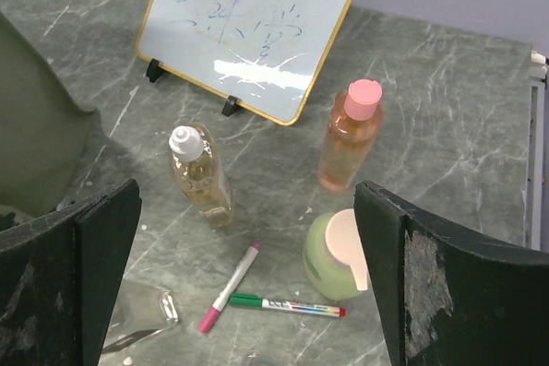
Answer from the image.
The off-center distance of the green marker located at (x=286, y=304) from the gripper centerline is 3.4 centimetres right.
Relative to the jaws, the side-to-side position of the pink marker located at (x=231, y=289) is 3.4 centimetres left.
Ignoring sideways offset, the pink marker located at (x=231, y=289) is ahead of the fingertips along the approach axis by 6.2 centimetres.
The scene depth at the green marker located at (x=286, y=304) is 43.7 centimetres.
